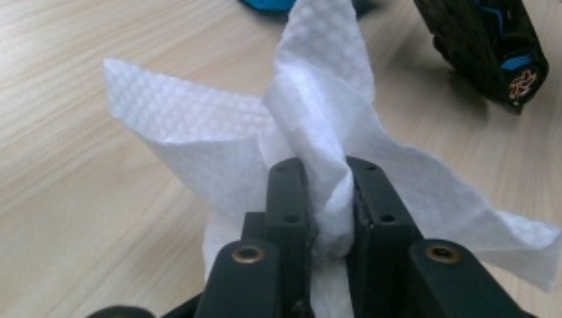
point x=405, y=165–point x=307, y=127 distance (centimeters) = 3.8
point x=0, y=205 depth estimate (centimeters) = 14.3
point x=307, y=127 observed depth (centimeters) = 9.9
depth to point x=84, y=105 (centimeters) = 18.0
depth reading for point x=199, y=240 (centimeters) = 15.2
